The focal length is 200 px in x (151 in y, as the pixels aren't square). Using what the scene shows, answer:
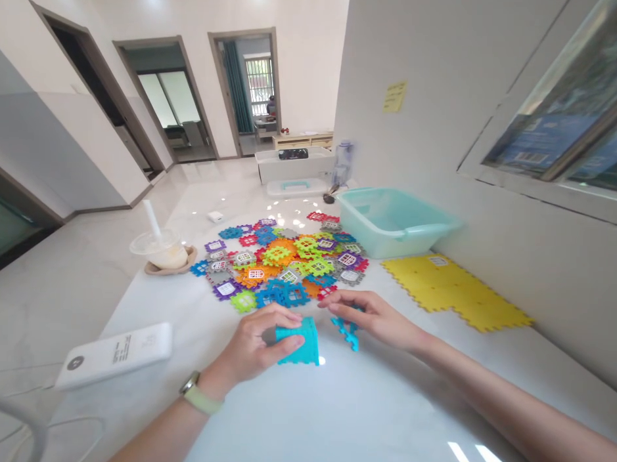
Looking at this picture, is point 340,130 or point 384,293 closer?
point 384,293

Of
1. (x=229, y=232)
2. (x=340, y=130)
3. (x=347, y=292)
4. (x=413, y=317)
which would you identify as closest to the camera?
(x=347, y=292)

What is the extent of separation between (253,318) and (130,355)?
212 millimetres

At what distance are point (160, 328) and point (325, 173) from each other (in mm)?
920

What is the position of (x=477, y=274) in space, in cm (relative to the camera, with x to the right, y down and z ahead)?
(32.2, 11.1, 46.7)

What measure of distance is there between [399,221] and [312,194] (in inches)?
14.65

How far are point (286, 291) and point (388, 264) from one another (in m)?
0.242

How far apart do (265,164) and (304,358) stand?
0.974 meters

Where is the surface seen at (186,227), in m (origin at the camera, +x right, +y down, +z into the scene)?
(-0.396, -0.016, 0.598)

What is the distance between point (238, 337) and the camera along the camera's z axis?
25.6 cm

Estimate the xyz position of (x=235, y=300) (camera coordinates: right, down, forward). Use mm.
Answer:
(-147, 183, 386)

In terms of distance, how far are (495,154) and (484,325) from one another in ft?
1.222

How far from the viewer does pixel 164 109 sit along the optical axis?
17.094ft

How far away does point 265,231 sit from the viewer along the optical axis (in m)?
0.570

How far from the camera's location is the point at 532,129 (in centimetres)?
36.6

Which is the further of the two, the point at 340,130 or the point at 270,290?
the point at 340,130

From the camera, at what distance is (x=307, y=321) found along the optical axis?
11.80 inches

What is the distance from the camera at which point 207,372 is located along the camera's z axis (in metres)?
0.244

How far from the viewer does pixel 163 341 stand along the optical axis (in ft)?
0.954

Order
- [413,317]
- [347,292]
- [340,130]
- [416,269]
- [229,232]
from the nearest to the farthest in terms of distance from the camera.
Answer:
[347,292] < [413,317] < [416,269] < [229,232] < [340,130]

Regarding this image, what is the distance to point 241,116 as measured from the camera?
18.510 feet

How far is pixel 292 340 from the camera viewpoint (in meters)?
0.256

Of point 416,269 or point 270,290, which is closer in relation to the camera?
point 270,290
